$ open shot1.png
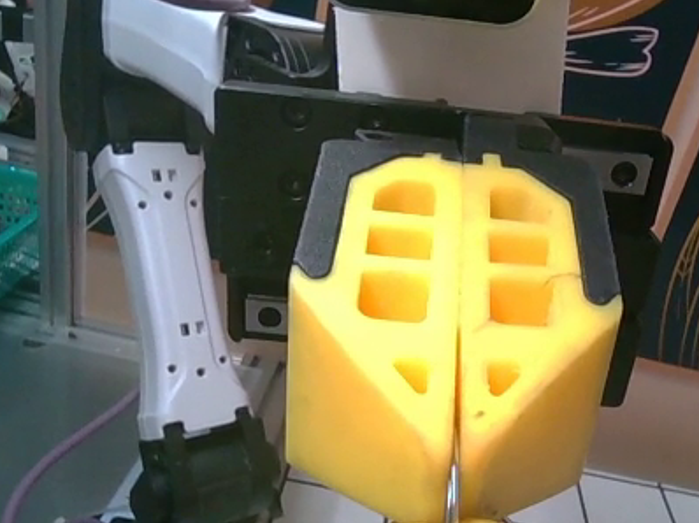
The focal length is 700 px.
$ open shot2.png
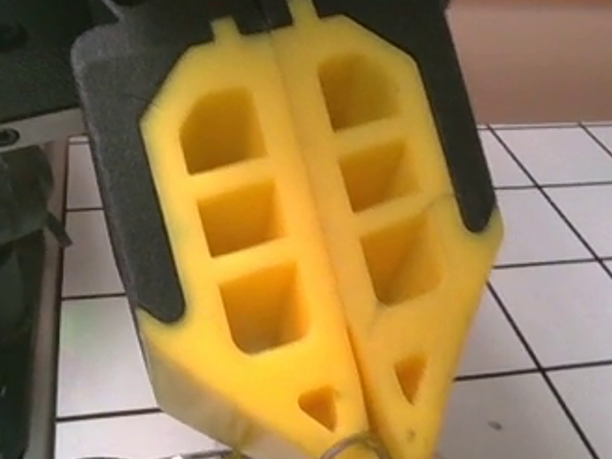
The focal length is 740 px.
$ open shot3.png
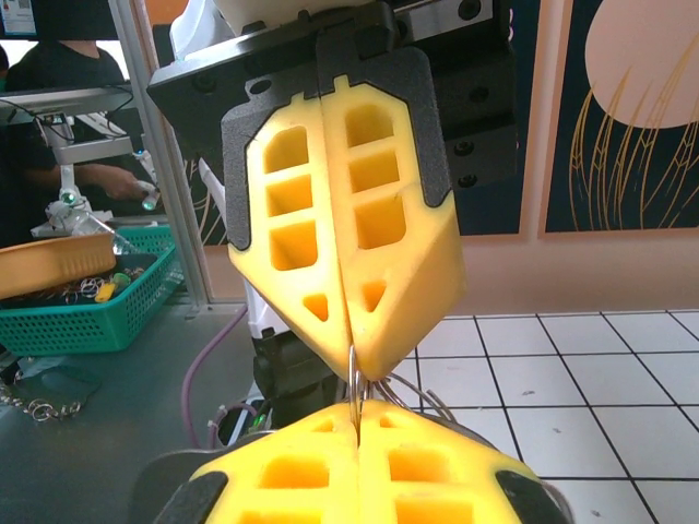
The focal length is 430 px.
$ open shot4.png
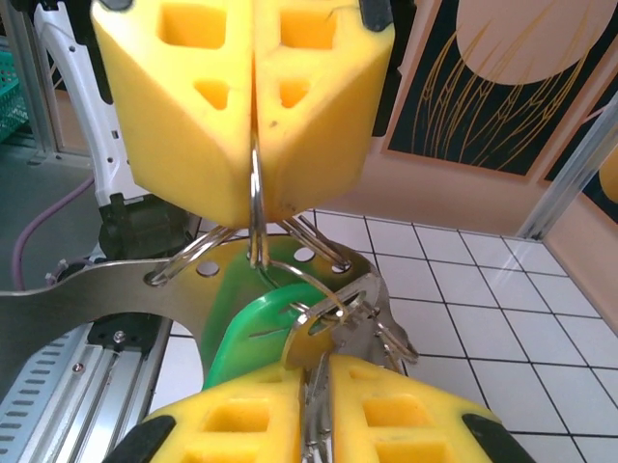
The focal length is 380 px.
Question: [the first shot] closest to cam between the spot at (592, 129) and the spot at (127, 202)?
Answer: the spot at (592, 129)

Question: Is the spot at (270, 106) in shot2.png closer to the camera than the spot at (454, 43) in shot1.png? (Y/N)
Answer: Y

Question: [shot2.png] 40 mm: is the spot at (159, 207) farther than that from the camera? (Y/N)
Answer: Y

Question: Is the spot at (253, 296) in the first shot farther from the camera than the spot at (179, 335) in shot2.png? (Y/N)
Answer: Y

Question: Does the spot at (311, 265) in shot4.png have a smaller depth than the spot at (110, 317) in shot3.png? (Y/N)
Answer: Y

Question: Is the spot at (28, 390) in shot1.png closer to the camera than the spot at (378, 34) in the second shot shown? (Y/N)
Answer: N

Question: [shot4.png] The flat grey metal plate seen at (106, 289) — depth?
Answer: 102 mm

